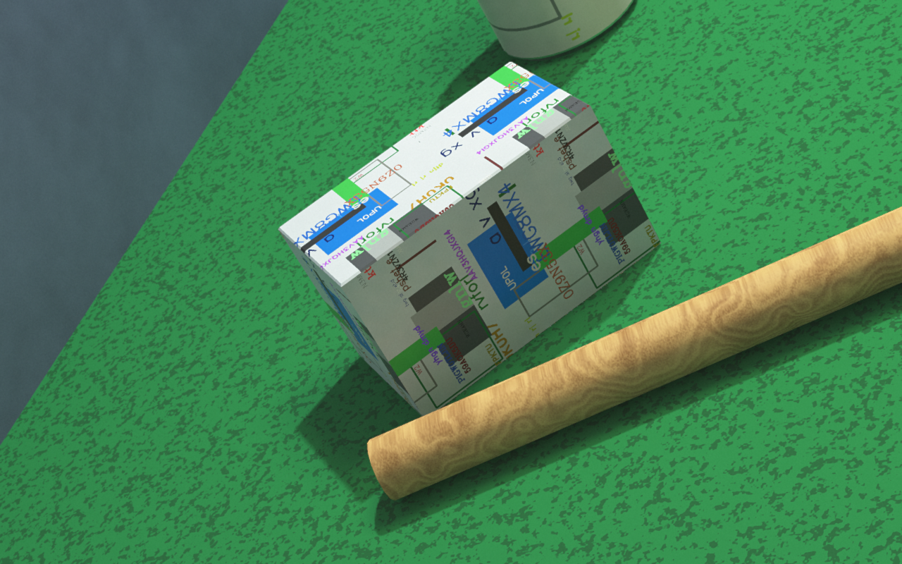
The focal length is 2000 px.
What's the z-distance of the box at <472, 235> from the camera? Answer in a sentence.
I'd estimate 0.773 m.
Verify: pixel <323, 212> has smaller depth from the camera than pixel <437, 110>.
yes
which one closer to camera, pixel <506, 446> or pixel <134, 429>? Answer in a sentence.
The closer one is pixel <506, 446>.
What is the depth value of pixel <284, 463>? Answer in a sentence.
I'd say 0.816 m.
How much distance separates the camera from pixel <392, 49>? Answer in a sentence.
Pixel <392, 49> sits about 1.071 m away.
